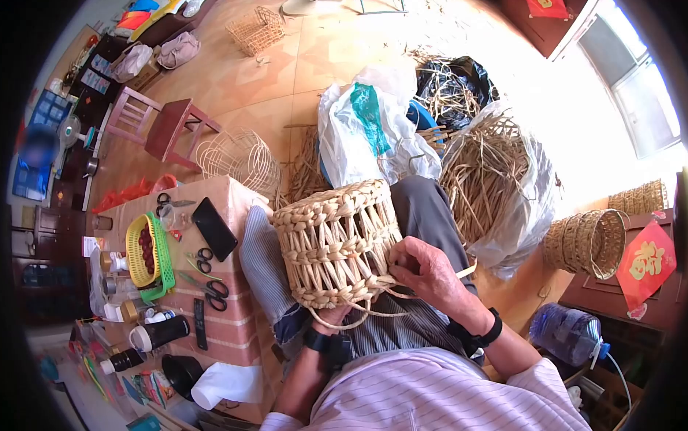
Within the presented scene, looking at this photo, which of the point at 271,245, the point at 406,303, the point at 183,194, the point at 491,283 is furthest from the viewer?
the point at 491,283

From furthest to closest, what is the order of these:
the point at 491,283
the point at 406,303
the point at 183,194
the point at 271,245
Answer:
the point at 491,283 → the point at 183,194 → the point at 271,245 → the point at 406,303

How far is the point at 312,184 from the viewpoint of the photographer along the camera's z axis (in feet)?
2.95

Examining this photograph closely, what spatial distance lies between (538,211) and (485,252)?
259 mm

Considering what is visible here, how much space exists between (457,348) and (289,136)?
1.00m

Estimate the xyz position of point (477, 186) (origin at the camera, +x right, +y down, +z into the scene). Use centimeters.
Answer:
(49.9, -11.3, 73.4)

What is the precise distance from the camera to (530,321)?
70.2cm

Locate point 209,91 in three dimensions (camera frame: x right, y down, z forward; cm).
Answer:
(-87.6, -81.5, 110.7)

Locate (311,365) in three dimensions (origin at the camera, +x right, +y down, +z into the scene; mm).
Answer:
(-61, 271, 338)

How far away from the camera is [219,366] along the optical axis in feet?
1.48

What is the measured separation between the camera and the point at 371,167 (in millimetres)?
727

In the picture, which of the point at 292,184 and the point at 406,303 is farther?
the point at 292,184

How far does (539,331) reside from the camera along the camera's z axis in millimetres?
615

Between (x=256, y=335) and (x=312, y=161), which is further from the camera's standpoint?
(x=312, y=161)

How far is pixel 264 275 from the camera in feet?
1.36

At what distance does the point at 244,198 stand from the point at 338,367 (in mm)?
468

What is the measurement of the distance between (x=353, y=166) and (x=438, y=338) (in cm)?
51.1

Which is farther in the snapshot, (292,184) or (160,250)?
(292,184)

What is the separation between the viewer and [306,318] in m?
0.40

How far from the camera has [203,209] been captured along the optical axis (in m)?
0.51

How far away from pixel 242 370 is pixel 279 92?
1.20m

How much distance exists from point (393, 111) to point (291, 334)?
74.4 centimetres

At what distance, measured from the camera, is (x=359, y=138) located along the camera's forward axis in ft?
2.33
